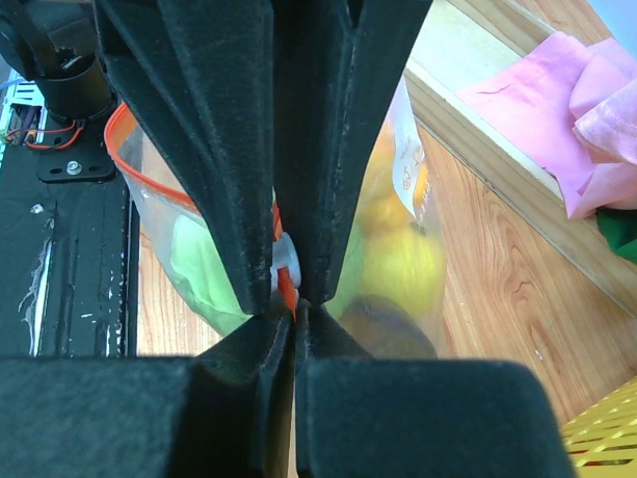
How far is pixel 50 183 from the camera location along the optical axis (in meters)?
0.389

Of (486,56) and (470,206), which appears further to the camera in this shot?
(486,56)

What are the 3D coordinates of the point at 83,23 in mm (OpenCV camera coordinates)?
(-197, -181, 333)

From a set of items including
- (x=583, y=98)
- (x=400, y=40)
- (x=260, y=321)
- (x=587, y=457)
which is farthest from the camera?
(x=583, y=98)

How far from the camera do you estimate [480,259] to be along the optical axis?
0.413m

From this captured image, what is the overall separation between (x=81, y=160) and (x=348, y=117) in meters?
0.406

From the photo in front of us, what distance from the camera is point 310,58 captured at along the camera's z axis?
8.4cm

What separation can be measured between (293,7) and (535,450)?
0.088 m

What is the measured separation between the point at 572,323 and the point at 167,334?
378mm

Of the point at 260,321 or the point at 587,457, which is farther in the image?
the point at 587,457

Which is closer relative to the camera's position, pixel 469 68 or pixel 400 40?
pixel 400 40

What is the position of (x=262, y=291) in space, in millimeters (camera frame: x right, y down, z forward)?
(-14, 13, 100)

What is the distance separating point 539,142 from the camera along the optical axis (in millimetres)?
488

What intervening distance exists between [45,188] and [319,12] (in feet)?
1.333

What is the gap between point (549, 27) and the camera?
531 millimetres

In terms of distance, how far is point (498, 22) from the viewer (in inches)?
22.57

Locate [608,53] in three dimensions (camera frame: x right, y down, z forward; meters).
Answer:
(0.429, -0.275, 0.593)

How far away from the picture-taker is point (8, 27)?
31.1 centimetres

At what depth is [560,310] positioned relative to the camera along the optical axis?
39.7 cm

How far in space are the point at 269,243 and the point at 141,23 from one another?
0.052 metres

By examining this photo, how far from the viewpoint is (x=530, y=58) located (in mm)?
544

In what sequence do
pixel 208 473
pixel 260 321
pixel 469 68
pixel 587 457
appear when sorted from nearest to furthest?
pixel 208 473 < pixel 260 321 < pixel 587 457 < pixel 469 68

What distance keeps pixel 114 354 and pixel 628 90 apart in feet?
1.345
